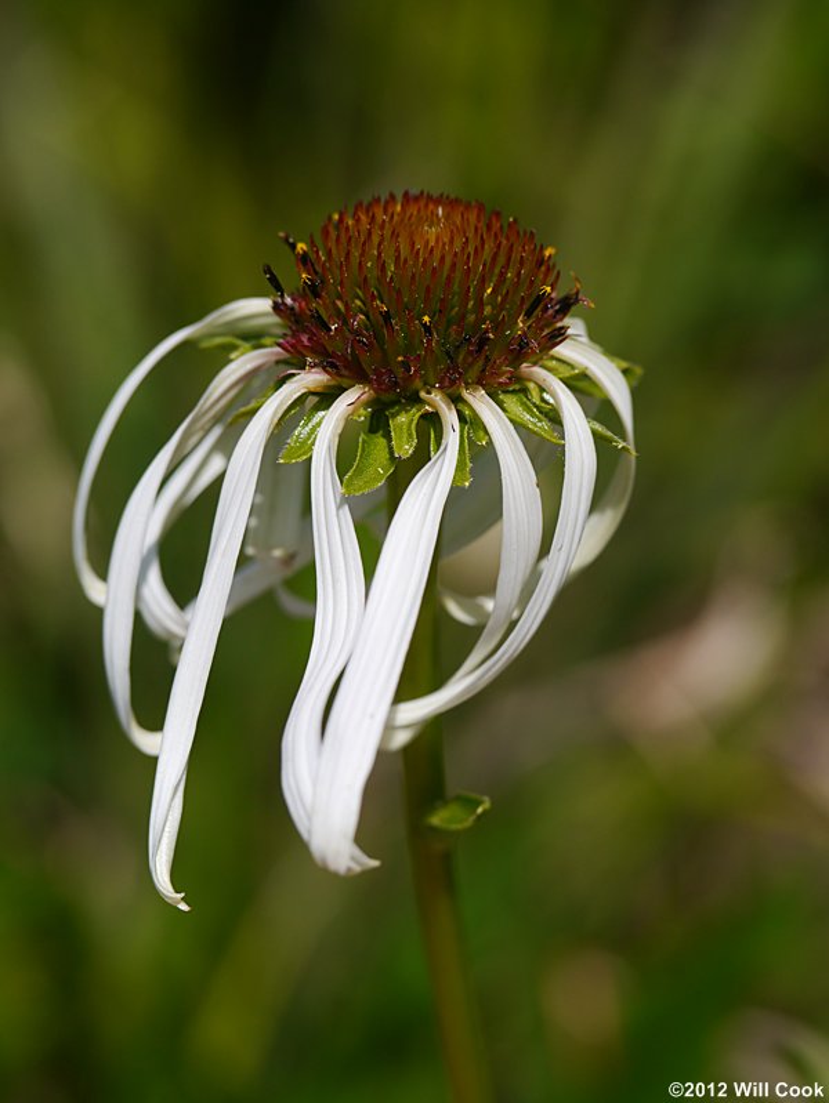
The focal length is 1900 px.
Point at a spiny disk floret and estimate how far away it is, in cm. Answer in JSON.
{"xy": [423, 297], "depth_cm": 16.7}
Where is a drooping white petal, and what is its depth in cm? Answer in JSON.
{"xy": [207, 628], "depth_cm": 14.9}
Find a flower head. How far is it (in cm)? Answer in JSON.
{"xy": [399, 381], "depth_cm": 15.9}
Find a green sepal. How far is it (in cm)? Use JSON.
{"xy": [585, 380], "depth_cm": 16.8}
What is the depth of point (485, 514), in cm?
17.6
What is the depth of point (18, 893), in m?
0.24
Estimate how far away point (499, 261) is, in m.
0.17
